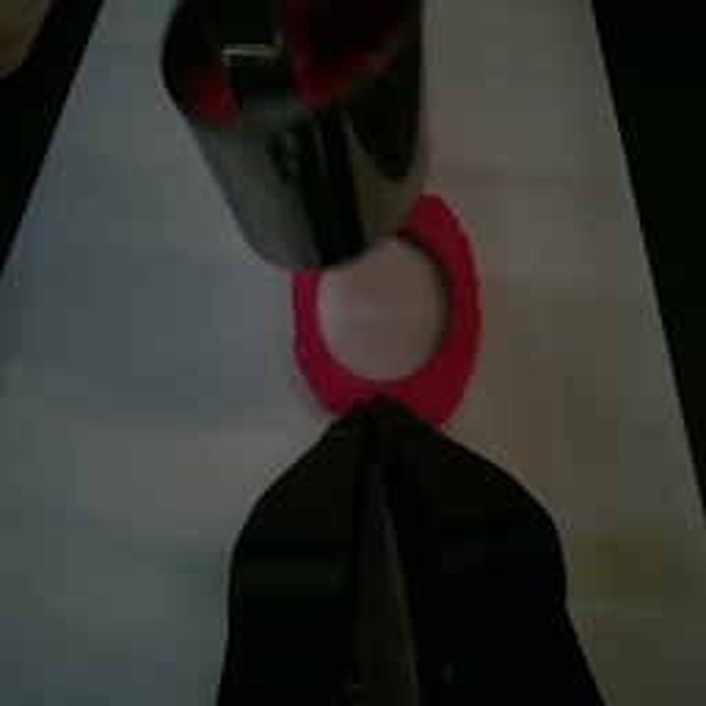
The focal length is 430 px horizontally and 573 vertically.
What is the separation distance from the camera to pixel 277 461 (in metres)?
0.145

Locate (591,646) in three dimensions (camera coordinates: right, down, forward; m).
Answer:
(0.074, 0.068, 0.132)

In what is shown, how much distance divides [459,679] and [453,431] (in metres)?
0.087

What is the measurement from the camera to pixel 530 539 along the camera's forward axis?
0.237 feet

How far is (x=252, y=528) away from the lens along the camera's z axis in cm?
7.8

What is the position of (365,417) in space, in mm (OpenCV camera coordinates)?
(4, 14, 132)

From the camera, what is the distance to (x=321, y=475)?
3.75 inches

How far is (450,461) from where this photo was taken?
0.318ft

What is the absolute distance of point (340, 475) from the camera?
9.5 centimetres

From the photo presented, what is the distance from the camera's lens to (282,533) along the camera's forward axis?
76 millimetres

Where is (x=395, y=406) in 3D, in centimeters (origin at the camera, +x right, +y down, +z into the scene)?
(1.3, 1.2, 13.6)

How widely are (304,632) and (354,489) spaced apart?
0.089 feet

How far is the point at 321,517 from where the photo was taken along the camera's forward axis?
0.081 meters

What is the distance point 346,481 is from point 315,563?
2.3cm

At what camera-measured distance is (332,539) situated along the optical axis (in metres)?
0.074
